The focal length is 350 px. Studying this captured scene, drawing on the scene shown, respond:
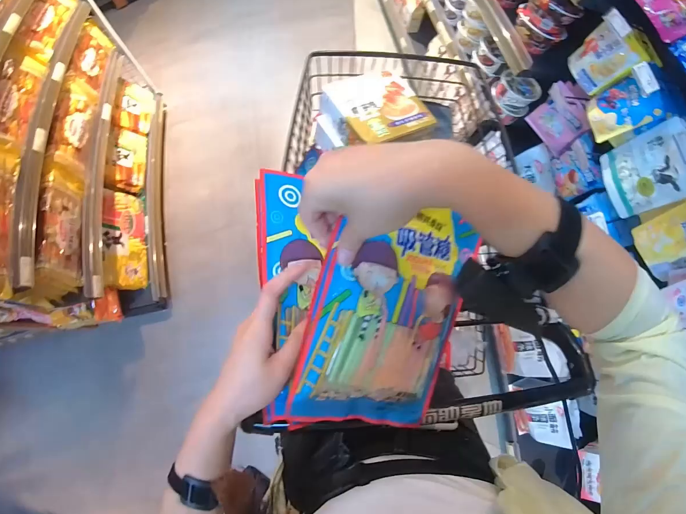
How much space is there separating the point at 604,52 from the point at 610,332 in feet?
2.570

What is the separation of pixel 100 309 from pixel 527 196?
4.398 ft

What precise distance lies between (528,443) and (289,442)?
1106 mm

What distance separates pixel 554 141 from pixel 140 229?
1.543 m

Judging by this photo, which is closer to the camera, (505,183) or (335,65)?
(505,183)

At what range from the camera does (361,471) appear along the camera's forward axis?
0.344m

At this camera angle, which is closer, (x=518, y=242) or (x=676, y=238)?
(x=518, y=242)

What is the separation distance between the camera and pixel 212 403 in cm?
28.3

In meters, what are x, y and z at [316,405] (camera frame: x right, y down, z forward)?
(-0.027, 0.139, 0.311)

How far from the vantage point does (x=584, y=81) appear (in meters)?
0.654

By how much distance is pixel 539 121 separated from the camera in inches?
36.54

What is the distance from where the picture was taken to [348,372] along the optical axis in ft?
1.037

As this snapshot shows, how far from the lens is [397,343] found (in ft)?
1.085

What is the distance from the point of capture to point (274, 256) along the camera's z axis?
34.7cm

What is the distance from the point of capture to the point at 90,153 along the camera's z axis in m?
0.921

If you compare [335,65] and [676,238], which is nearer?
[676,238]

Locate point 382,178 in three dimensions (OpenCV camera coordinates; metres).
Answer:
(0.024, -0.049, 0.216)

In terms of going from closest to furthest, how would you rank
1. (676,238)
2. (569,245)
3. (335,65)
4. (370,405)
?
1. (569,245)
2. (370,405)
3. (676,238)
4. (335,65)

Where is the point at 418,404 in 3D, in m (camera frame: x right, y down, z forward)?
(0.082, 0.164, 0.364)

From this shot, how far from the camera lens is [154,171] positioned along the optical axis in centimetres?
135.0

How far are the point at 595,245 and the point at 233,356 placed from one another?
30.4cm

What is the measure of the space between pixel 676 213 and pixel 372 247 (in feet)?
2.288

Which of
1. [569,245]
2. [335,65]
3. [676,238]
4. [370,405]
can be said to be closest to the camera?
[569,245]
